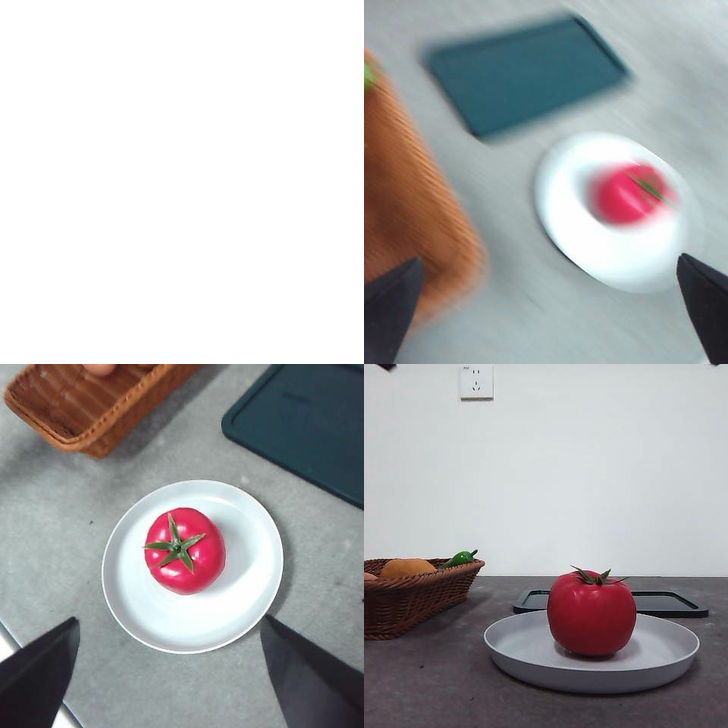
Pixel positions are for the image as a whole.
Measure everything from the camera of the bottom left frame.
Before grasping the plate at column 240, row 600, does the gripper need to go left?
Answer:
no
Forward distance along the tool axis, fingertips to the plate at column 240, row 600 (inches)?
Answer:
7.1 in forward.
